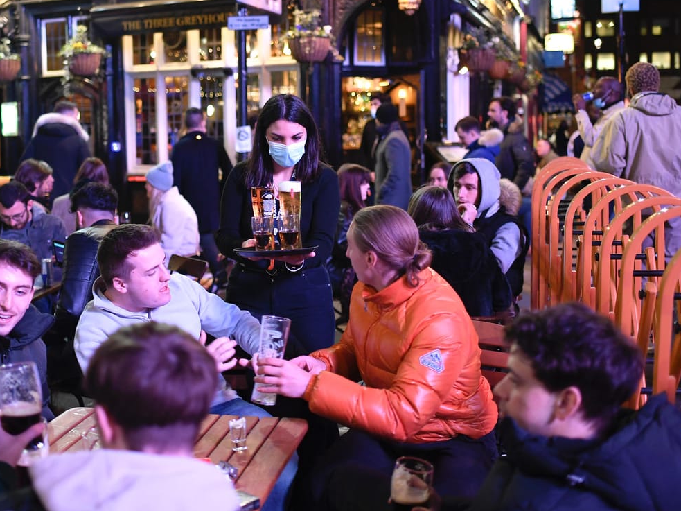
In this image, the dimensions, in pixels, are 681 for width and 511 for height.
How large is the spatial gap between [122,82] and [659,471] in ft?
47.2

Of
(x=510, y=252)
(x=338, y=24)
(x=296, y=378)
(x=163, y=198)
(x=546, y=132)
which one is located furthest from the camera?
(x=546, y=132)

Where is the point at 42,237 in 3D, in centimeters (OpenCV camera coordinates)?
(-235, -14, 697)

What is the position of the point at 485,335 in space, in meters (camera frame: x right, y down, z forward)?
(0.65, 0.36, 4.06)

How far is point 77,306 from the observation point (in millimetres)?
5085

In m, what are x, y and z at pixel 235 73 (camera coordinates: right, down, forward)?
(-1.72, -2.96, 14.61)

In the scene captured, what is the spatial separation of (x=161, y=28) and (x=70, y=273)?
34.0 ft

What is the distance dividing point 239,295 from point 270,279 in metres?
0.18

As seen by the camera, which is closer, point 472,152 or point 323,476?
point 323,476

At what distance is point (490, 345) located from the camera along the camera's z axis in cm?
404

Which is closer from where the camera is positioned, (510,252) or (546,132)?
(510,252)

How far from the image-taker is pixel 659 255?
4.59 meters

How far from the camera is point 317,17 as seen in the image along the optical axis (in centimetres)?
1347

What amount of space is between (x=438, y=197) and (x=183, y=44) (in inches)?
425

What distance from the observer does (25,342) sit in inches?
127

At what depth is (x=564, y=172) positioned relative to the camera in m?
6.04

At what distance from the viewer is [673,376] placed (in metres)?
2.73

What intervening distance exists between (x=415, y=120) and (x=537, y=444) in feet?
47.4

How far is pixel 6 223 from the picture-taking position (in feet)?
22.1

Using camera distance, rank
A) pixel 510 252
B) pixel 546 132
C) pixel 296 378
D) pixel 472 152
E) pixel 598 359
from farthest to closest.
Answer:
pixel 546 132, pixel 472 152, pixel 510 252, pixel 296 378, pixel 598 359

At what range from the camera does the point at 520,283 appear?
630cm

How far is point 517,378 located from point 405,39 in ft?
44.3

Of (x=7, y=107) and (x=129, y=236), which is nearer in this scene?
(x=129, y=236)
